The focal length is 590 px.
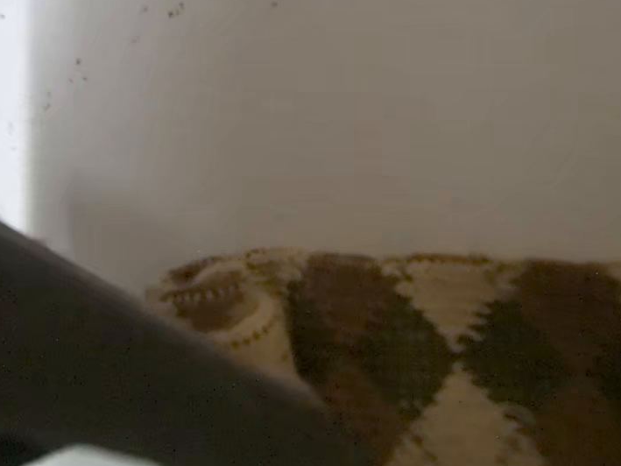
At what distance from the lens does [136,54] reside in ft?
0.351

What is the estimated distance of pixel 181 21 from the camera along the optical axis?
0.337 ft

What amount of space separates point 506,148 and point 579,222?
1.3 cm

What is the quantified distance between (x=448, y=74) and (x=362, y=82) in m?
0.013

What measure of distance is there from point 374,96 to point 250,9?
0.026 m

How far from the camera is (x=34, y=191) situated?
122 millimetres

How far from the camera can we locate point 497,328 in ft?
0.267

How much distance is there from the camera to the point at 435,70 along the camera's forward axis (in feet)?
0.292

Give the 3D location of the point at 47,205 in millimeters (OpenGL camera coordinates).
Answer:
(-57, 6, -121)

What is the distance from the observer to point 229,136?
102 millimetres

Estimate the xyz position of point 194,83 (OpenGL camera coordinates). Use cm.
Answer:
(-2.1, 2.5, -10.3)

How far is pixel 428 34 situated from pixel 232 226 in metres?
0.044

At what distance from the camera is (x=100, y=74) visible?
11.1 cm

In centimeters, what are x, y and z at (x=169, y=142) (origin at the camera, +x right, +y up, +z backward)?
(-2.7, 1.6, -10.7)

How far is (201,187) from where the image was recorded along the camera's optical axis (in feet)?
0.347

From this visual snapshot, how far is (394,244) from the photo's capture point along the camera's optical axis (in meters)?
0.095
